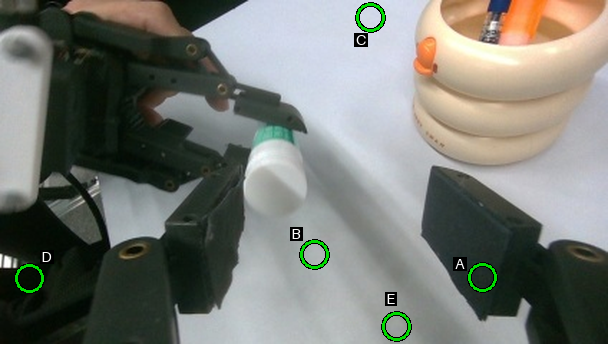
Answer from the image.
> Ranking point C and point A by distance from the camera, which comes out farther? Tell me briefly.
I think point C.
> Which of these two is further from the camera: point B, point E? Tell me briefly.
Point B, I'd say.
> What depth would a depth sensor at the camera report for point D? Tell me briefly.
It's 30.5 cm away.
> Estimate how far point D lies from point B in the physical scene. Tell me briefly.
About 29.2 cm.
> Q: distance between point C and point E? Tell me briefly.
Looks like 32.4 cm.
